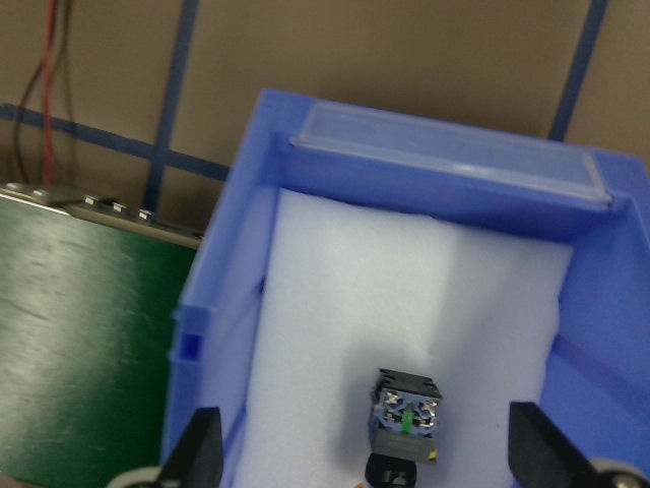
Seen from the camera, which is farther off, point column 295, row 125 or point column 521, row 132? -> point column 521, row 132
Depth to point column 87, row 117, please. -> 30.1 cm
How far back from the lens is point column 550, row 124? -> 29.0 cm
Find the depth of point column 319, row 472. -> 28.7 cm
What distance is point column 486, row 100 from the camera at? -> 29.0 cm
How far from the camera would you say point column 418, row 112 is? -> 29.3 cm
